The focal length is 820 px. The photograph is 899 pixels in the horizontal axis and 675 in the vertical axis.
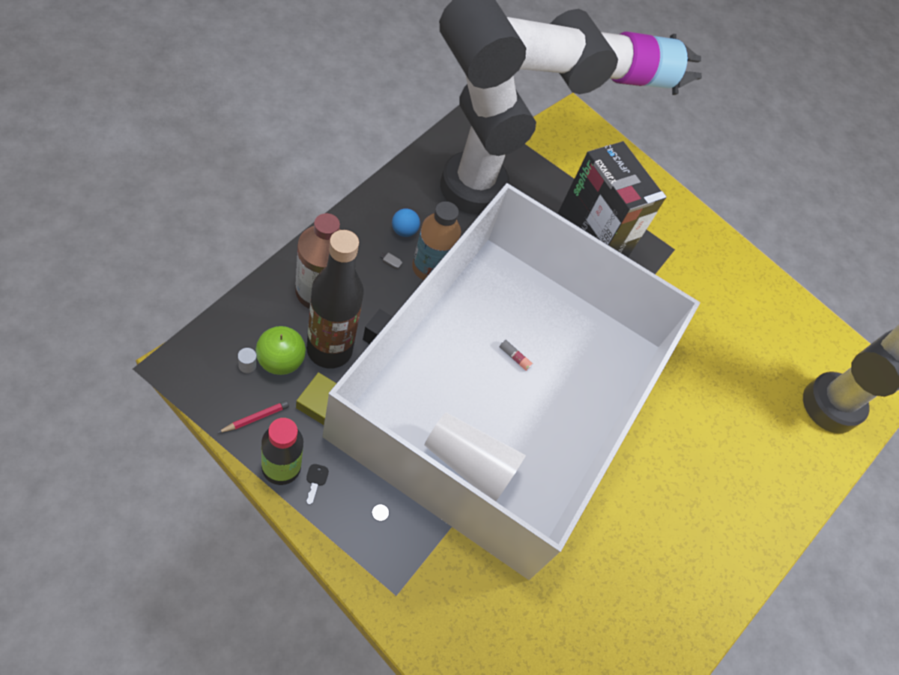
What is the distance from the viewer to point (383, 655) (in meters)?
0.895

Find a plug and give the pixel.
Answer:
(391, 260)

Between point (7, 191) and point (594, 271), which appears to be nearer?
point (594, 271)

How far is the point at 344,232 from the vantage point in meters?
0.872

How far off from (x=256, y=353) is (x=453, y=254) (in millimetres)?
274

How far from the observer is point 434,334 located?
3.606ft

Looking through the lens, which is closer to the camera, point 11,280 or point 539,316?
point 539,316

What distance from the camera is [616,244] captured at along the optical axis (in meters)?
1.139

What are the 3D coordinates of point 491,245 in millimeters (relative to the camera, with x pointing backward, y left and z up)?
(-1195, -62, 134)

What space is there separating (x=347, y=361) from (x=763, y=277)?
0.669 meters

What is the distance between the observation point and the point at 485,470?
94.9 centimetres

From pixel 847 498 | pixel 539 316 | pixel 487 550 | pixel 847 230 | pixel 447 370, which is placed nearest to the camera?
pixel 487 550

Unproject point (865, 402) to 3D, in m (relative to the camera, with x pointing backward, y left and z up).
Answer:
(-1.099, -0.560, -0.087)

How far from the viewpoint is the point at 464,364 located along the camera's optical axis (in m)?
1.084

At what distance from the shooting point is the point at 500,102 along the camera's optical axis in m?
1.046

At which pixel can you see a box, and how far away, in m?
(613, 197), 1.087 m

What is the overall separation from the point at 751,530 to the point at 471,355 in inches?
16.71

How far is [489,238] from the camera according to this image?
3.922 feet

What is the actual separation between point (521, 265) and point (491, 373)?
19.0cm
